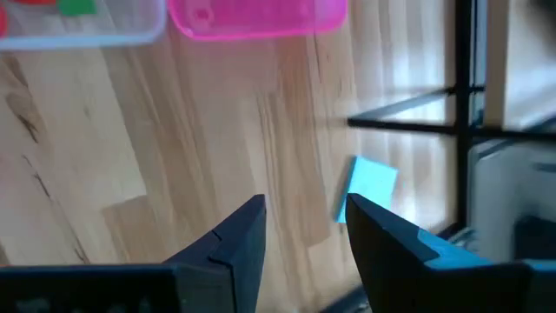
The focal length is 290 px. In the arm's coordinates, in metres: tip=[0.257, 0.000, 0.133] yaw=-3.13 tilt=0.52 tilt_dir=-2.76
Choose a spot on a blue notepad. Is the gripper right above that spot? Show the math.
Blue notepad: pixel (371, 177)
Where the gripper would land: (211, 151)
Offset right in the image ≈ 0.189 m
Offset up in the image ≈ -0.045 m
Image right, in the arm's axes = (cos(yaw), sin(yaw)) = (cos(-3.13), sin(-3.13)) = (-1.000, -0.012)
Image up, in the arm's axes = (-sin(yaw), cos(yaw)) = (0.012, -1.000)
Move = offset right × image right + offset up × image up = 0.189 × (-1.000, -0.012) + (-0.045) × (0.012, -1.000) = (-0.190, 0.043) m
Goal = tip + move = (0.257, 0.000) + (-0.190, 0.043) = (0.067, 0.043) m
Length of the move = √((-0.190)² + 0.043²) = 0.195 m
Lined up (within 0.02 m)? 0.195 ≥ 0.02, so no
